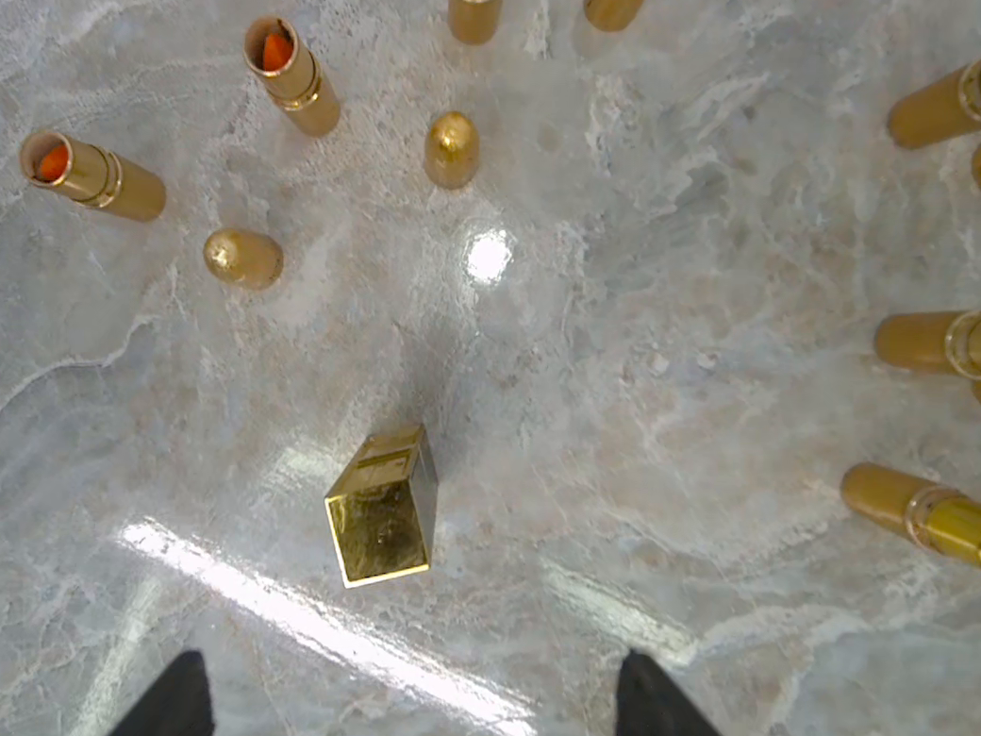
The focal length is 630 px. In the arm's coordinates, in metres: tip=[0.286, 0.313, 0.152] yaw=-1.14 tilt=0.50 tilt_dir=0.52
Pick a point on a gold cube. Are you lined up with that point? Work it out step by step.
Gold cube: pixel (382, 496)
Where the gripper would land: (439, 544)
Gap right in the image ≈ -0.015 m
Gap up in the image ≈ 0.011 m
Image right, in the arm's axes = (cos(yaw), sin(yaw)) = (cos(-1.14), sin(-1.14)) = (0.418, -0.909)
Image up, in the arm's axes = (-sin(yaw), cos(yaw)) = (0.909, 0.418)
Move = gap right × image right + gap up × image up = -0.015 × (0.418, -0.909) + 0.011 × (0.909, 0.418) = (0.004, 0.018) m
Target = tip + move = (0.286, 0.313) + (0.004, 0.018) = (0.290, 0.331) m
Distance to move = √(0.004² + 0.018²) = 0.018 m
Lined up (within 0.02 m)? 0.018 < 0.02, so yes
